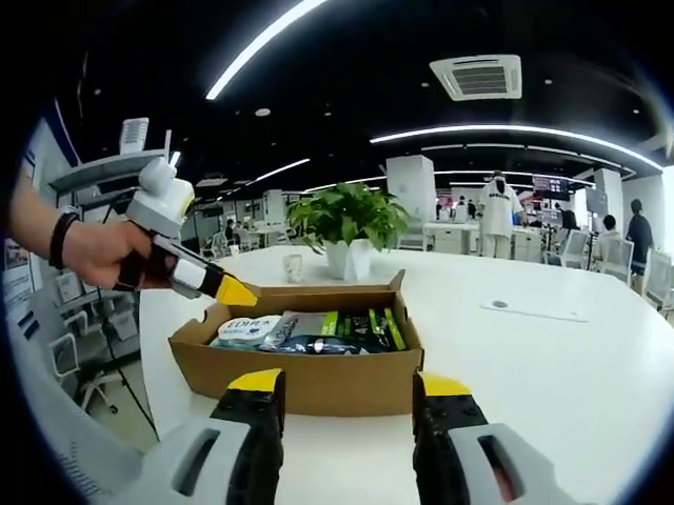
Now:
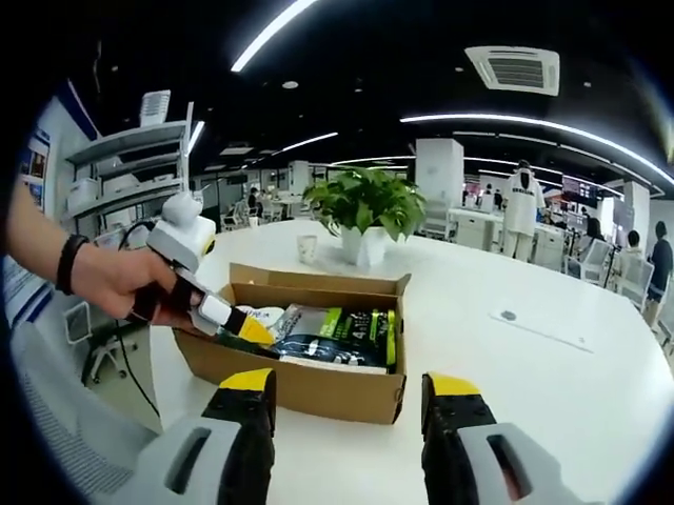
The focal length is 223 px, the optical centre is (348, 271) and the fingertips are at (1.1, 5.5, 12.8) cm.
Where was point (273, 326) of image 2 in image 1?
[271, 331]
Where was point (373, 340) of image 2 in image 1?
[377, 333]
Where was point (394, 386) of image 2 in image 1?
[413, 364]
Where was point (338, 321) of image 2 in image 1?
[337, 322]
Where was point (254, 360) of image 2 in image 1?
[260, 357]
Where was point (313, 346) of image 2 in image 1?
[318, 345]
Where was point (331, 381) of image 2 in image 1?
[345, 370]
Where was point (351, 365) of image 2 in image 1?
[363, 354]
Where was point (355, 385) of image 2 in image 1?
[371, 370]
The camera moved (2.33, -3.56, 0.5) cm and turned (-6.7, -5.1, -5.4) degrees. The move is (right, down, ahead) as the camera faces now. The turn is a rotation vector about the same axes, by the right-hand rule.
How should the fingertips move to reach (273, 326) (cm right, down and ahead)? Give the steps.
In image 1: (271, 331)
Lens distortion: small
With the camera's turn undone = (271, 331) rotated by (6.7, 5.1, 5.4) degrees = (290, 296)
Shift in y = 296 − 326 = -30 px
Pixels from centre = 296 − 271 = 25 px
Depth = (focal length × move down − pixels from centre × move ahead) / shift = (223 × (-3.56) − 25 × 0.5) / (-30) = (-793.88 − 12.5) / (-30) = -806.38 / (-30) = 26.9 cm
Right of the camera ≈ -9.7 cm
Down from the camera ≈ 7.1 cm
From the fingertips = (right, down, depth) − fingertips = (-9.7, 7.1, 26.9) − (1.1, 5.5, 12.8) = (-10.8, 1.6, 14.1) cm
Would the fingertips close on that exact spot? no
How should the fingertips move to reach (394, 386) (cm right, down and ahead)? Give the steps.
In image 1: (413, 364)
Lens distortion: too large to triangulate
Estimated depth ≈ 17.9 cm
Right of the camera ≈ 4.1 cm
Down from the camera ≈ 10.4 cm
From the fingertips = (right, down, depth) − fingertips = (4.1, 10.4, 17.9) − (1.1, 5.5, 12.8) = (3.0, 4.9, 5.1) cm
Would the fingertips close on that exact spot? no
